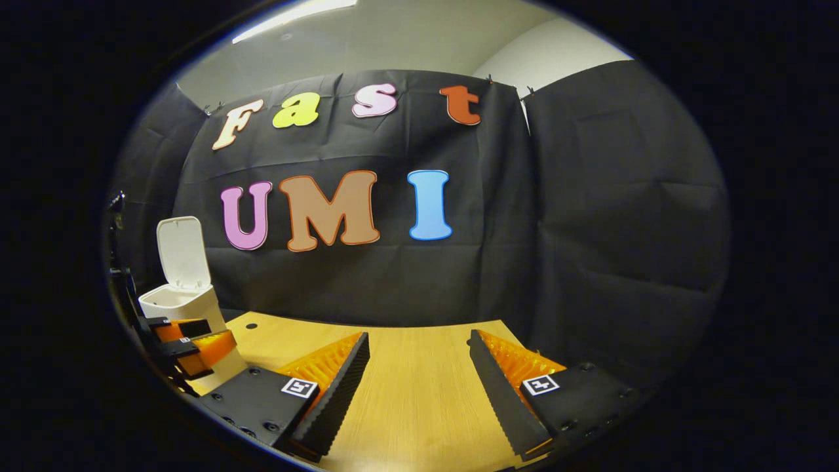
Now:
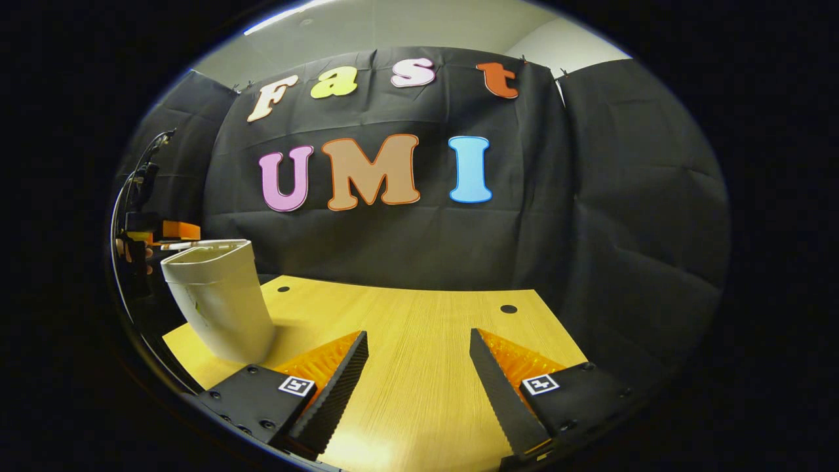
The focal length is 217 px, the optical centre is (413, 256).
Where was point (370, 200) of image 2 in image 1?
[329, 241]
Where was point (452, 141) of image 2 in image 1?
[411, 176]
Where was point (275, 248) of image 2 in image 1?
[240, 286]
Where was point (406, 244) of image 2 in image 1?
[367, 284]
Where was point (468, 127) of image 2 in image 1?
[428, 160]
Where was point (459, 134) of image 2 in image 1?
[418, 168]
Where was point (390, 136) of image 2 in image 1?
[348, 172]
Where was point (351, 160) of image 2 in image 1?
[309, 199]
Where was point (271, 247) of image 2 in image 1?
[236, 285]
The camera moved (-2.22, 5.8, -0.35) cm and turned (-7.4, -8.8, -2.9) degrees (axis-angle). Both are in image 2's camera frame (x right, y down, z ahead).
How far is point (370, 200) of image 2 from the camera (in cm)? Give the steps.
Match in image 1: (329, 241)
Lens distortion: too large to triangulate
Depth ≈ 75.0 cm
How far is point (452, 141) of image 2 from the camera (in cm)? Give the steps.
Match in image 1: (411, 176)
Lens distortion: too large to triangulate
Depth ≈ 66.4 cm
